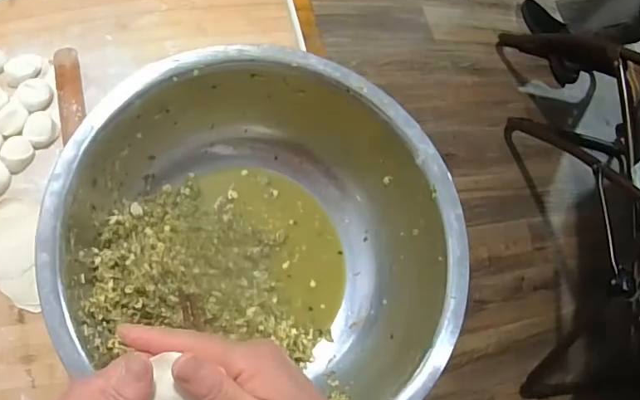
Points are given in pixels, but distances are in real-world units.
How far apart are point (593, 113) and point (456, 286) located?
5.554 feet

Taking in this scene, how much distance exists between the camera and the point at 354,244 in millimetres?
517

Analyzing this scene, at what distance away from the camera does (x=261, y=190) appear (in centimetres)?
51.0

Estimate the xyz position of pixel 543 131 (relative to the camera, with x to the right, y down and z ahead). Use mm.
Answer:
(579, -196, 1231)

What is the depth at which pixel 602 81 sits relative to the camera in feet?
6.00

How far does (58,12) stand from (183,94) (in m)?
0.23

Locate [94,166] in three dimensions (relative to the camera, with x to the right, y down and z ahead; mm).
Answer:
(-177, -32, 382)

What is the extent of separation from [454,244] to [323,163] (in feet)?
0.49

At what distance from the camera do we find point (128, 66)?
507 mm

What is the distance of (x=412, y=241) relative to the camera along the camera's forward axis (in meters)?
0.48

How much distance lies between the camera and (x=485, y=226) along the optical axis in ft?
4.14

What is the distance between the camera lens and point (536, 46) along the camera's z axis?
1.30m

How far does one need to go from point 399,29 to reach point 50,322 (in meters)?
1.25

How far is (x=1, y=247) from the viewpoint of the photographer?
0.42 metres

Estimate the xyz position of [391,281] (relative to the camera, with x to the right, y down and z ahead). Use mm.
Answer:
(69, 76, 486)

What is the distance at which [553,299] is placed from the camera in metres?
1.28
